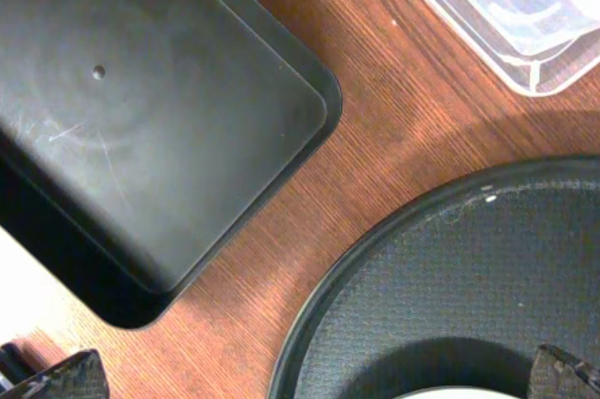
(1) Looking at this frame, should the TCP go left to align with the black tray seen at (139, 92)? (yes/no)
Solution: yes
(2) Looking at this frame, should the TCP go left to align with the round tray seen at (573, 254)? (yes/no)
Solution: no
(3) Would moving the gripper 10 in in its pointing direction leave it still before the black tray seen at (139, 92)? (yes/no)
Solution: no
